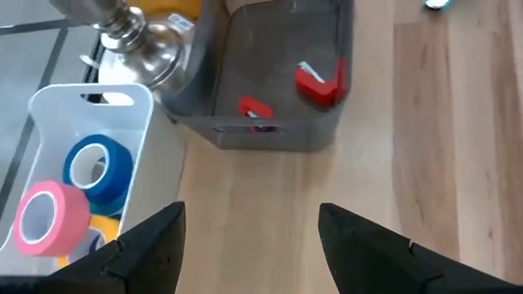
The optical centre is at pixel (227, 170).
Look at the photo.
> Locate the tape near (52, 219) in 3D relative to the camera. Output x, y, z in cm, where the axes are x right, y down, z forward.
[-14.4, 4.0, 24.7]
